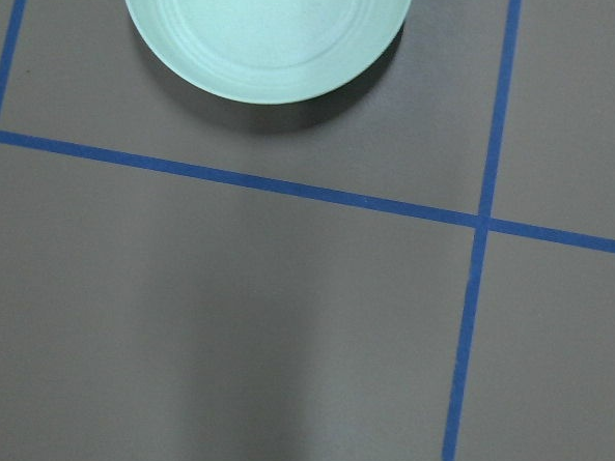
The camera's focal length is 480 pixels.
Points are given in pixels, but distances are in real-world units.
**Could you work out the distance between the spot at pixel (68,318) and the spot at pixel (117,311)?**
Approximately 4.0 cm

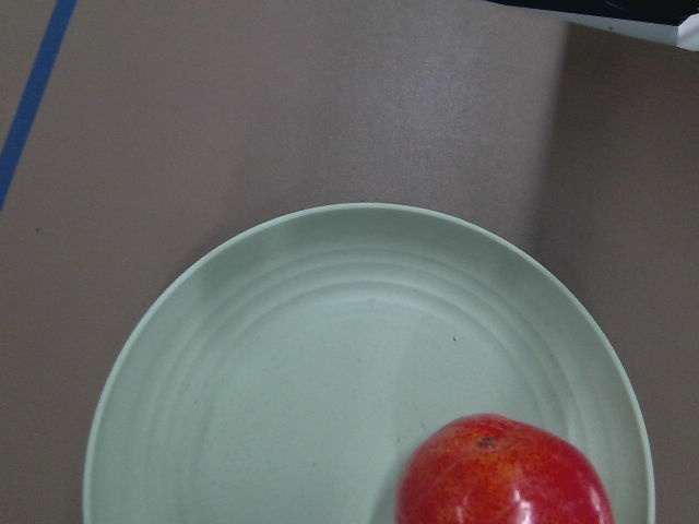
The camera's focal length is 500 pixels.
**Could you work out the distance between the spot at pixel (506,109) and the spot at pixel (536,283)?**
Approximately 9.5 cm

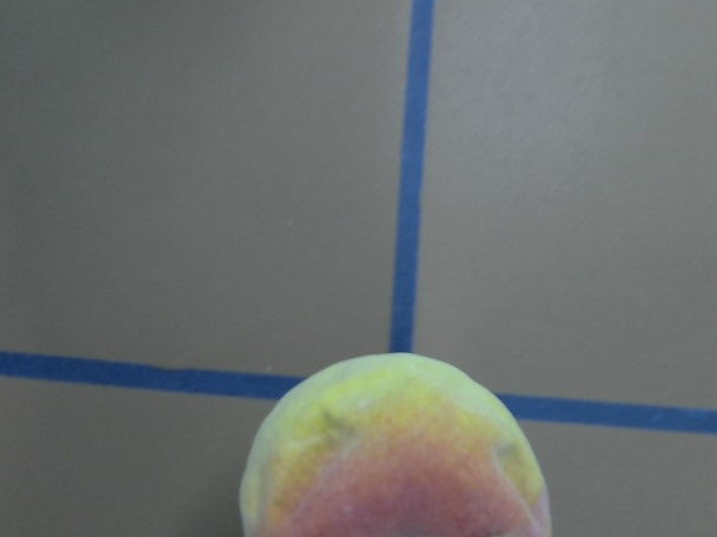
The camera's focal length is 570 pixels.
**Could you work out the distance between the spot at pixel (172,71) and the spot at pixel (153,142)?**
Approximately 3.4 cm

